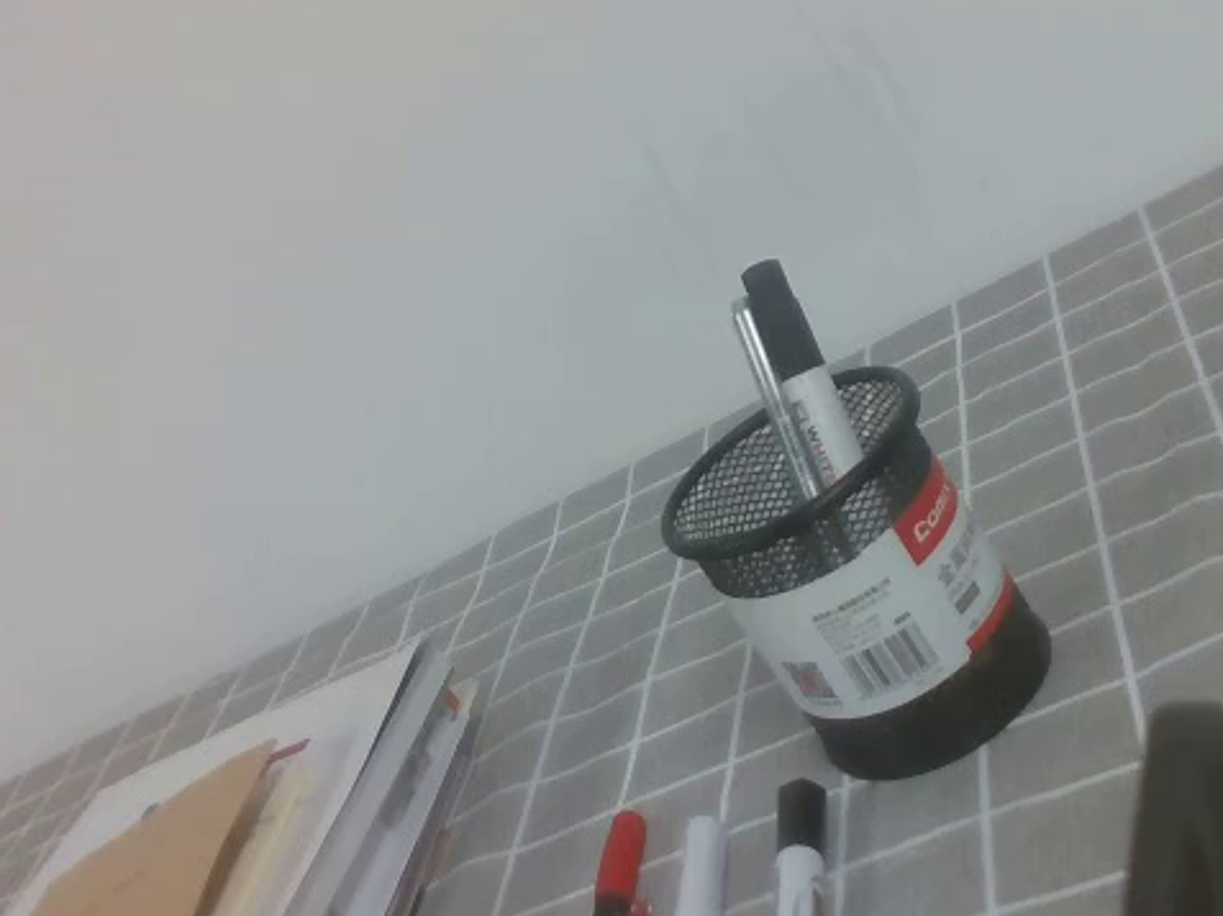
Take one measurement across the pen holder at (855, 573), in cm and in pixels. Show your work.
Actual span ≈ 7.5 cm
Opposite edges: (752, 642), (973, 523)
Apparent span = √((973 - 752)² + (642 - 523)²) = 251 px
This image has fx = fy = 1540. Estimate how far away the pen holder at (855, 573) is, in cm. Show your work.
Distance from the camera = focal length · actual span / apparent span = 1540 · 7.5 / 251 = 46.0 cm
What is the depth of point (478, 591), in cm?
84.0
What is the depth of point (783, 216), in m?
0.77
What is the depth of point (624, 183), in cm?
77.7
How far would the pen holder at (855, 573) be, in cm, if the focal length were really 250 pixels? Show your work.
Distance from the camera = focal length · actual span / apparent span = 250 · 7.5 / 251 = 7.5 cm
